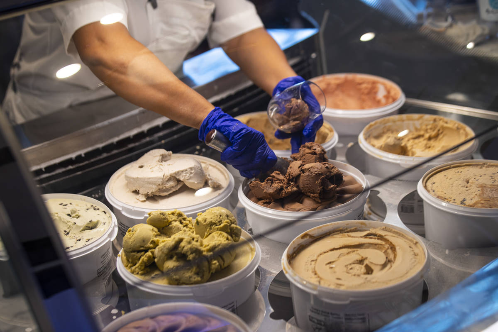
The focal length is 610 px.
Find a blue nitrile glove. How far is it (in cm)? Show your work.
Location: (241, 144)
Opposite edges: (207, 115), (268, 169)
Span in the image = √((268 − 207)² + (169 − 115)²) = 81 px
Actual span ≈ 16.3 cm
Distance = focal length × actual span / span in the image = 610 × 16.3 / 81 = 122.8 cm
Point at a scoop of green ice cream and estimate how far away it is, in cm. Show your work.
Location: (182, 259)
Opposite edges: (161, 242), (206, 280)
Span in the image = √((206 − 161)² + (280 − 242)²) = 59 px
Actual span ≈ 9.2 cm
Distance = focal length × actual span / span in the image = 610 × 9.2 / 59 = 95.1 cm
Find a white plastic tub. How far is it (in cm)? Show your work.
Location: (196, 293)
Opposite edges: (128, 294), (253, 280)
Span in the image = √((253 − 128)² + (294 − 280)²) = 126 px
Actual span ≈ 19.9 cm
Distance = focal length × actual span / span in the image = 610 × 19.9 / 126 = 96.3 cm
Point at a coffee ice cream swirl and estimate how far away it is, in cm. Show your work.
Location: (359, 259)
Opposite edges: (290, 264), (425, 255)
Span in the image = √((425 − 290)² + (264 − 255)²) = 135 px
Actual span ≈ 22.3 cm
Distance = focal length × actual span / span in the image = 610 × 22.3 / 135 = 100.8 cm
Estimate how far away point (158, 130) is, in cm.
129.3
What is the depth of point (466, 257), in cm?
108.9
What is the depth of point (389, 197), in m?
1.253
